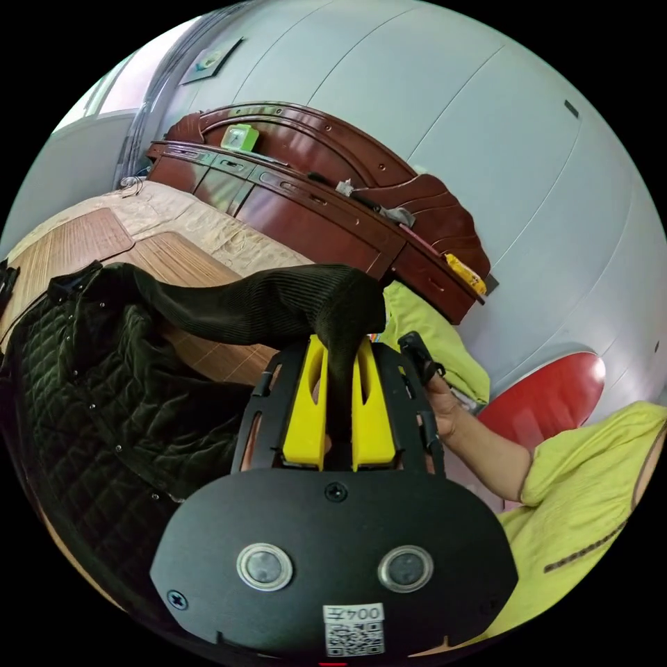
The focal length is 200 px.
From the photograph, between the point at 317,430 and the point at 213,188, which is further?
the point at 213,188

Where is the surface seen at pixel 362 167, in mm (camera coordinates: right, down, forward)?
(97, -624, 538)

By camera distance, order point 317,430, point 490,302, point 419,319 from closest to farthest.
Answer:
point 317,430 < point 419,319 < point 490,302

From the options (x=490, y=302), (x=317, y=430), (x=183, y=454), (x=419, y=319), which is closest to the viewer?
(x=317, y=430)

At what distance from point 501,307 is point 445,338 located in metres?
0.536

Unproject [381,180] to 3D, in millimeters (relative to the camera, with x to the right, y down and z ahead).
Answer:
(163, -569, 549)

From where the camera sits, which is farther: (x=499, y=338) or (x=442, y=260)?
(x=499, y=338)

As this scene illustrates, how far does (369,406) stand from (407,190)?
0.761 m

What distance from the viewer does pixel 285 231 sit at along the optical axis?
608 millimetres

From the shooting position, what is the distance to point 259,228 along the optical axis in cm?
61.8

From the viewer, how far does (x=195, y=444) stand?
0.205m

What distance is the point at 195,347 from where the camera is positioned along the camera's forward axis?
312 millimetres

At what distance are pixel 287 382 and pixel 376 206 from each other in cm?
68.6

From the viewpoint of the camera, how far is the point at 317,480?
4.8 cm

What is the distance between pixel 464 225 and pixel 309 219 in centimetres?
56.0

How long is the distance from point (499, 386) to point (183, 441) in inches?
58.91

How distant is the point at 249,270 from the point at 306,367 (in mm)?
558

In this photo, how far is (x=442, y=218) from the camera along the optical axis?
0.557 m

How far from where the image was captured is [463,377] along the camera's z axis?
46.4 centimetres

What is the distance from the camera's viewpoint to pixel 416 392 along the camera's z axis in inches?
3.24

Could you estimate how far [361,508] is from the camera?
4.2 cm

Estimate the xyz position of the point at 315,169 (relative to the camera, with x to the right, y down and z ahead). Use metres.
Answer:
(-0.076, -0.635, 0.565)

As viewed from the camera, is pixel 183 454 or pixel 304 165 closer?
pixel 183 454
